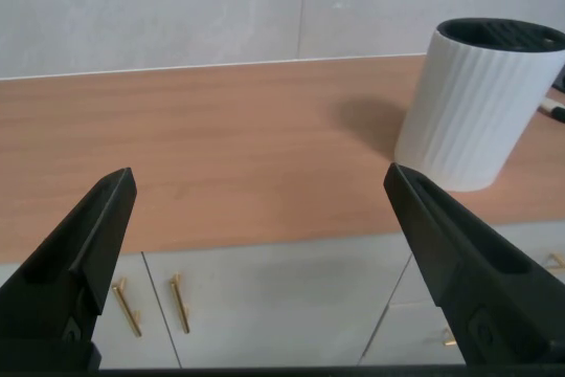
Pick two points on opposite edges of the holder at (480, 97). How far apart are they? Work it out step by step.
True size ≈ 14.1 cm
Edges: (422, 66), (527, 123)
Size in the image = √((527 − 422)² + (123 − 66)²) = 119 px
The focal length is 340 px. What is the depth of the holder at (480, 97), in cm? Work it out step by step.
Depth = focal length × true size ÷ size in the image = 340 × 14.1 ÷ 119 = 40.3 cm
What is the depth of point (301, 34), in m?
0.846
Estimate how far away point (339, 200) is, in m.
0.469
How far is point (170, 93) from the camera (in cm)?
75.0
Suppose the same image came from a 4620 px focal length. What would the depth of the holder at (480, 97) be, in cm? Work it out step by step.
Depth = focal length × true size ÷ size in the image = 4620 × 14.1 ÷ 119 = 547.4 cm
